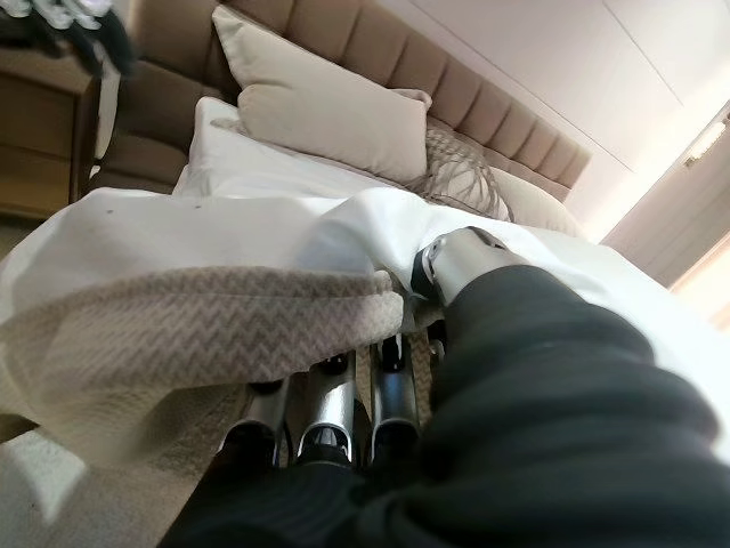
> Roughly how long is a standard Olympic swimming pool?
50 metres
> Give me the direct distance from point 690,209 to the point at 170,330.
293 centimeters.
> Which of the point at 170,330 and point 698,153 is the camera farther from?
Point 698,153.
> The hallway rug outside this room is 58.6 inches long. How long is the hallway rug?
The hallway rug is 58.6 inches long.
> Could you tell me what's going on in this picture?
A robotic hand with metal and black fingers is handling a blanket at a bed with white bedding and several pillows.
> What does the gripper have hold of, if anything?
It is gripping the edge of a beige blanket with a zigzag pattern.
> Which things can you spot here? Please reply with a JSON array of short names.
["bed", "headboard", "pillows", "white bedding", "blanket", "robot hand", "wooden nightstand"]
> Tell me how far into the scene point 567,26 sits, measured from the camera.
142 centimeters.
